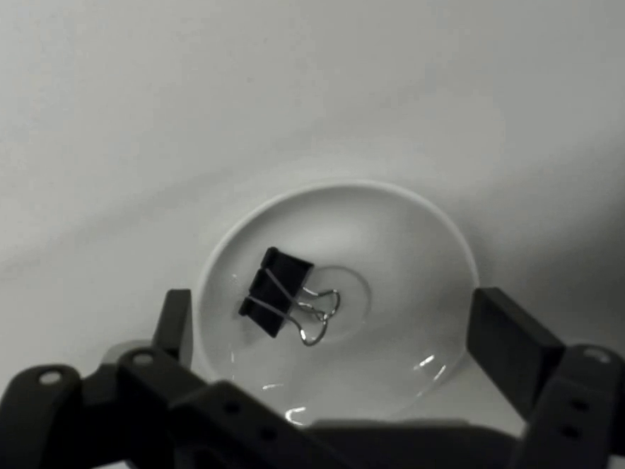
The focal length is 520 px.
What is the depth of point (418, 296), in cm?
22.2
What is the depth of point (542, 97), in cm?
20.1
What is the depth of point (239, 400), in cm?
9.4
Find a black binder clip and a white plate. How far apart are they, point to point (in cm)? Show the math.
Black binder clip: at (281, 278), depth ≈ 21.1 cm
White plate: at (384, 247), depth ≈ 21.4 cm
Gap across the image ≈ 4.5 cm
Depth gap = 21.4 − 21.1 = 0.3 cm
Distance = √(gap across the image² + depth gap²) = √(4.5² + 0.3²) = 4.5 cm
